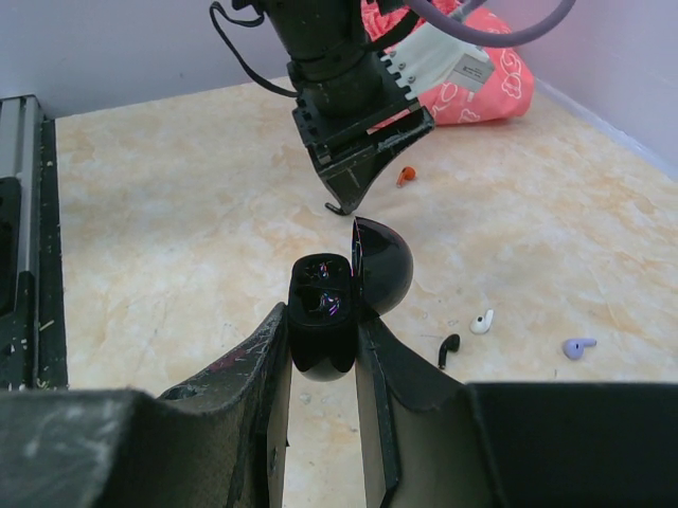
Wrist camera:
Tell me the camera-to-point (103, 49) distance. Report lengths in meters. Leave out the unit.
0.600
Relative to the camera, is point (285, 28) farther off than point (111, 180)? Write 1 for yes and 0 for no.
0
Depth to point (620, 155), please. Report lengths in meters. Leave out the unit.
0.558
